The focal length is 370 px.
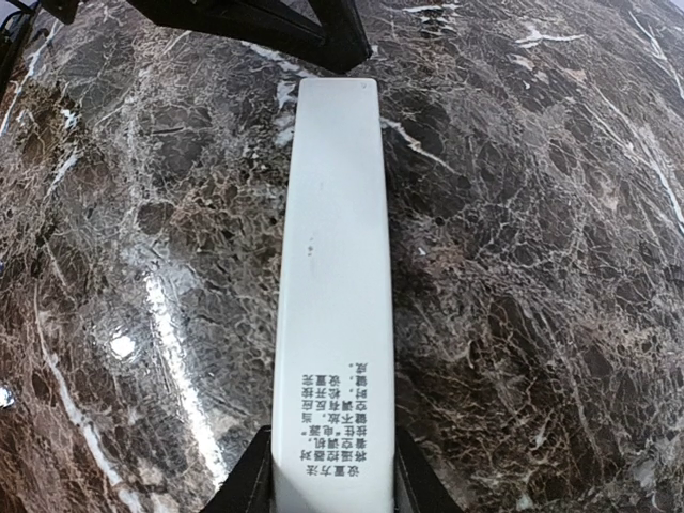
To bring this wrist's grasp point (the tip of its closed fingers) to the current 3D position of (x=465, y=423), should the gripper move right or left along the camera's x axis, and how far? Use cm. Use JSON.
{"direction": "right", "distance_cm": 4.0}

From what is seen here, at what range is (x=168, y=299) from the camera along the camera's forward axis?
120 millimetres

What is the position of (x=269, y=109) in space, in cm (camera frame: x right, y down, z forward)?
(-2.8, -6.7, 15.6)

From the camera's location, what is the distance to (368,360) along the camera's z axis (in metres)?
0.08

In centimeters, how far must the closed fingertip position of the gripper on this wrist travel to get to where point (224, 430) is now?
3.4

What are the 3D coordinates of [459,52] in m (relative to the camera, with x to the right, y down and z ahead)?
(0.068, -0.109, 0.167)

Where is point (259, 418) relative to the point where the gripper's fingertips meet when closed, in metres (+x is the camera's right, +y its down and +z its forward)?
(-0.022, -0.003, 0.009)

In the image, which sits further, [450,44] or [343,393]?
[450,44]

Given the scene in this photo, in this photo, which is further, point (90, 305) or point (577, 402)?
point (90, 305)

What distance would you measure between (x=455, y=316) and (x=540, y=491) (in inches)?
2.55

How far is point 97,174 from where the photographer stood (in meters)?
0.15

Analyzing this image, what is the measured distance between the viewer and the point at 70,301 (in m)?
0.12

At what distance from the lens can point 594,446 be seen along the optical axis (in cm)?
8.8

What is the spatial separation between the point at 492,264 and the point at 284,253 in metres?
0.07

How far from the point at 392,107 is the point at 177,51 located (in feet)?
0.46

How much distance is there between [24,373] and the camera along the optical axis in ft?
0.36

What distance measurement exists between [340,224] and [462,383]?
0.06 metres

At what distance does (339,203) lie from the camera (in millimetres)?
101

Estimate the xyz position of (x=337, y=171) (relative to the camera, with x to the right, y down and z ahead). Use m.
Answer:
(0.002, -0.025, 0.106)

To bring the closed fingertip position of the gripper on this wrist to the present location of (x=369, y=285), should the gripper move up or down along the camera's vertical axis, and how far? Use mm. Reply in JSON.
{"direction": "up", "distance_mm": 45}

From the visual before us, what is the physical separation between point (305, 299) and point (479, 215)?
7.5 centimetres

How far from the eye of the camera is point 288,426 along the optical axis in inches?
3.04

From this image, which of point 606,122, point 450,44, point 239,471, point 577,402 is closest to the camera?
point 239,471

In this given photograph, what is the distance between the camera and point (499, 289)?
114mm

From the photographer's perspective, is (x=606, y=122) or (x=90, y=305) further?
(x=606, y=122)

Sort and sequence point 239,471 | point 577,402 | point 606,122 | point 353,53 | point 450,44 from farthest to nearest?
point 450,44 → point 606,122 → point 353,53 → point 577,402 → point 239,471

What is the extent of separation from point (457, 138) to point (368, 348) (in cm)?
10.1
